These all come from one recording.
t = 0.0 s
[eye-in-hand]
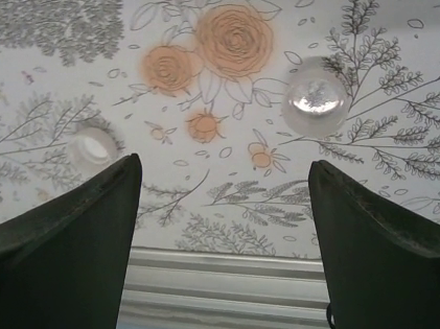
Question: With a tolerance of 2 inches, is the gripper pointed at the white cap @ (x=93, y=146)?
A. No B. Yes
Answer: A.

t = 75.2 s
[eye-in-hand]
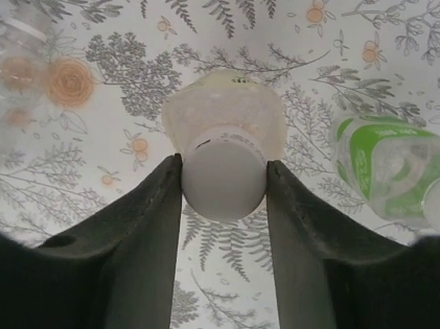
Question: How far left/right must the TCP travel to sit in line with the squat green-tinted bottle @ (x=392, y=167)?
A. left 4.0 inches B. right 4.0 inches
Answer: B.

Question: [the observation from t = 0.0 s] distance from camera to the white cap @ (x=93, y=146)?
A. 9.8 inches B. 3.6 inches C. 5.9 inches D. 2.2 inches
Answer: A.

